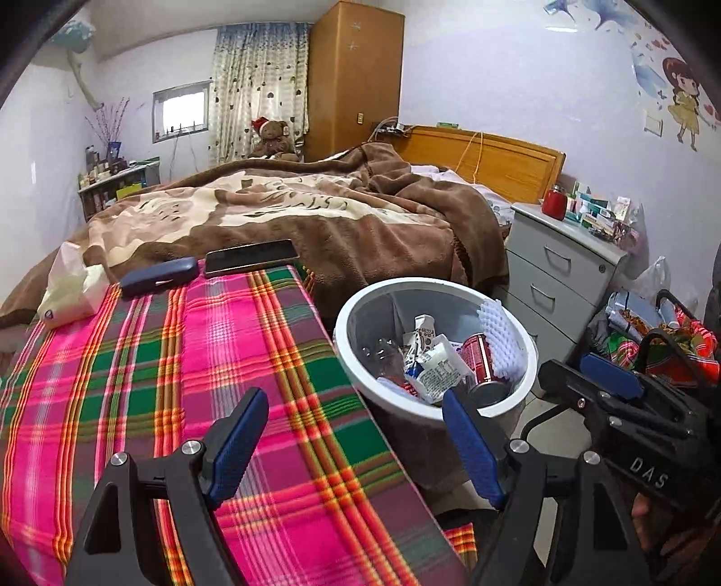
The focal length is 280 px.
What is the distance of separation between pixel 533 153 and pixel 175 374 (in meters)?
1.389

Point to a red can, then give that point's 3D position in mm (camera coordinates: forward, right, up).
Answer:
(478,361), at (304, 142, -52)

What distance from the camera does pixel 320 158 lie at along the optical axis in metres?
1.963

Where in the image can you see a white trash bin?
[356,311]

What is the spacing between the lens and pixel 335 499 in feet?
0.530

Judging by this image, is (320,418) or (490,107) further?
(490,107)

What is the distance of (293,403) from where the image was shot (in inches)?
8.87

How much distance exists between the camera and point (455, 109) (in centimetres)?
124.6

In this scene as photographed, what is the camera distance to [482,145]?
1109mm

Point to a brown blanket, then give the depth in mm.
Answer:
[316, 217], 684 mm

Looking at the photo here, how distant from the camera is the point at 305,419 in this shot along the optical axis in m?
0.215

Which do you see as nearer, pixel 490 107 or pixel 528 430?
pixel 528 430

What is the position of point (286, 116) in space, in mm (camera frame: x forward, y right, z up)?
(2001, -652, 1831)

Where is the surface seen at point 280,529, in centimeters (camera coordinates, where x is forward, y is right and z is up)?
(13.8, -5.1, -14.1)

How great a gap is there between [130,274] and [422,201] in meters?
0.870

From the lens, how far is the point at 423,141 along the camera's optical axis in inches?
58.06

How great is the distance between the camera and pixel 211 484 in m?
0.061

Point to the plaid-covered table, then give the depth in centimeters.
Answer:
(158,361), 24.4 centimeters

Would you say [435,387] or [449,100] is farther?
[449,100]

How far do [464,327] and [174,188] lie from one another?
1615 mm

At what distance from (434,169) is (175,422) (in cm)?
155.3

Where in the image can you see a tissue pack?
(68,284)

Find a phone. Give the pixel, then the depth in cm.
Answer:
(250, 257), 41.6 cm
